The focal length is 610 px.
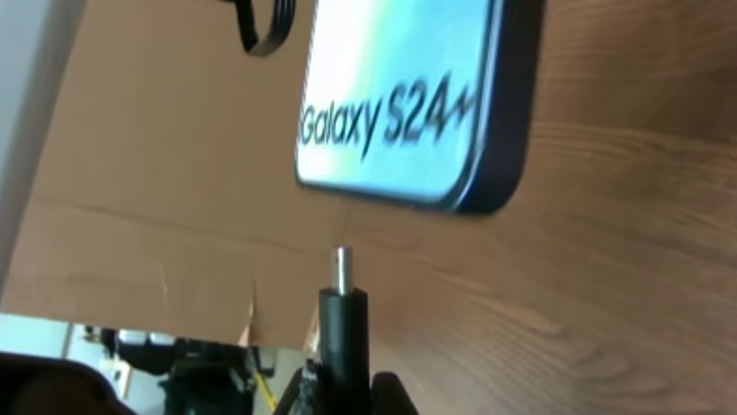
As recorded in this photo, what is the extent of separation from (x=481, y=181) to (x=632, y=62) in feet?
1.48

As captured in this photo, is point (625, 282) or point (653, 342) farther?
point (625, 282)

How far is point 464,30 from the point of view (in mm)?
76

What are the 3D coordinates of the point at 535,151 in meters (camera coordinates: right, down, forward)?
(0.152, -0.052, 0.552)

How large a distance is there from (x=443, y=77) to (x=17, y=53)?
0.571 ft

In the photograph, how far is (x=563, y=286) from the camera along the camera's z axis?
493mm

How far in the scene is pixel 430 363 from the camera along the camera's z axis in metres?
0.65

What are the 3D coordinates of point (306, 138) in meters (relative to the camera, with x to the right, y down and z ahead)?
(-0.013, -0.015, 0.130)

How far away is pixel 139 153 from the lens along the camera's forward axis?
77.5 cm

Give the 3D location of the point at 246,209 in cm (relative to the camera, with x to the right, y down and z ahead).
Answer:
(-16.8, 0.2, 84.1)

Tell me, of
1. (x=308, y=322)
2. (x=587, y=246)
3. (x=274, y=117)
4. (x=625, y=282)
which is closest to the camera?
(x=625, y=282)

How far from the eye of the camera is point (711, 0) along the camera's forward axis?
0.41 meters

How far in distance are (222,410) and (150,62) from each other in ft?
10.63

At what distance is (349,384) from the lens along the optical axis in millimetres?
89

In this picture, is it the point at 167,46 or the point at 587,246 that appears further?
the point at 167,46

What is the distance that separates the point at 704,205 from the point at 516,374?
0.21 metres

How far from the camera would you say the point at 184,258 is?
0.82 meters

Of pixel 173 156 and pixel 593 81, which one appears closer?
pixel 593 81

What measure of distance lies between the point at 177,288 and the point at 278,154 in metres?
0.23

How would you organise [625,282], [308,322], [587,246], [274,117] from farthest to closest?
[308,322] > [274,117] > [587,246] > [625,282]

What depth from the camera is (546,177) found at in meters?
0.53

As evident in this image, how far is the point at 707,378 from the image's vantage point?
37.2 centimetres

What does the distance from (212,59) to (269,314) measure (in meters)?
0.36
